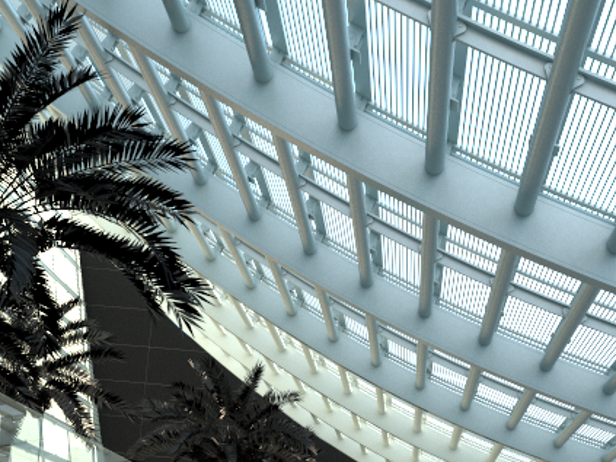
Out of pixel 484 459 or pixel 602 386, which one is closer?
pixel 602 386

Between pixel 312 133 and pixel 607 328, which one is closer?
pixel 312 133

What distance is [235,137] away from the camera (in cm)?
1655

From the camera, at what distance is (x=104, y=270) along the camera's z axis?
45405mm

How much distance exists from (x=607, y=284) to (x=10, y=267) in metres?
5.62

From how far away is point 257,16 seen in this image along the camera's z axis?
1209cm

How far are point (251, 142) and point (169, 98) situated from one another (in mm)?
1183

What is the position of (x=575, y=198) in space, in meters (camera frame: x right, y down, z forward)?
(2.59, -0.29, 12.81)

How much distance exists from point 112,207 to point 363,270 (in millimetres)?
5407

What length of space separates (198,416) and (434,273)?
49.4ft

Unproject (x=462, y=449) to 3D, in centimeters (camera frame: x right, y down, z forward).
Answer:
(369, 505, 3015)

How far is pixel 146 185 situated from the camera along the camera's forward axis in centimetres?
1434

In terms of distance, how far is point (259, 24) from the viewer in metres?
12.3

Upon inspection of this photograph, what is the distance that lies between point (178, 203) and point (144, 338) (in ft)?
101

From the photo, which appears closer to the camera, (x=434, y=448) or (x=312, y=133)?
(x=312, y=133)

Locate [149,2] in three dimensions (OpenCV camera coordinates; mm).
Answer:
(-1556, -2152, 13635)

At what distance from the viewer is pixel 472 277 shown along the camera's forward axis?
52.0 feet

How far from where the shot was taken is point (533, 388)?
18321 millimetres

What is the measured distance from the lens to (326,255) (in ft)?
62.7

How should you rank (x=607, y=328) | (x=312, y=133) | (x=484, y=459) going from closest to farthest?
1. (x=312, y=133)
2. (x=607, y=328)
3. (x=484, y=459)

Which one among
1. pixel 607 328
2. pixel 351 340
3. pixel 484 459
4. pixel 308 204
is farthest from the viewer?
pixel 484 459

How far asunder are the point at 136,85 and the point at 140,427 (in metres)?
26.9

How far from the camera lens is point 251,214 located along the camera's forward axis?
19.1 m
